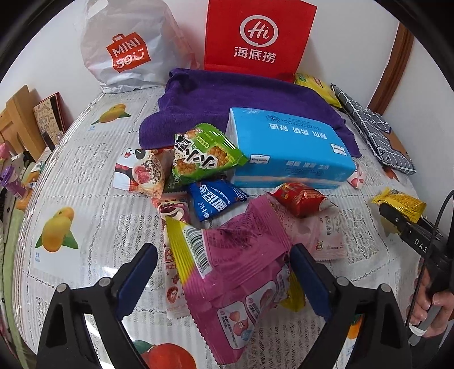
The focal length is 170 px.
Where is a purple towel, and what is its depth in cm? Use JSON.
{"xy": [227, 96], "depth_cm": 30.9}
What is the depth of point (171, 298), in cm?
10.7
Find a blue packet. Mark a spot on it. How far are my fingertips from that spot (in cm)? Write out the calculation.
Where the fingertips would meet: at (223, 242), depth: about 13.1 cm
Blue packet: at (211, 199), depth: about 16.2 cm
Forward = object depth - fingertip depth = 16.2 - 13.1 = 3.1 cm
Right of the fingertips: about -1.1 cm
Down from the fingertips: about -3.2 cm
Straight-line distance = sqrt(forward^2 + right^2 + down^2) = sqrt(3.1^2 + (-1.1)^2 + (-3.2)^2) = 4.6 cm
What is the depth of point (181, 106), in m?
0.230
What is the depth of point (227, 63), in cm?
31.4
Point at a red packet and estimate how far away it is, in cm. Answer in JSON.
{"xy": [300, 199], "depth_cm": 15.8}
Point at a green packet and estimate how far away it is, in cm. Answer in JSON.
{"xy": [204, 154], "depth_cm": 14.7}
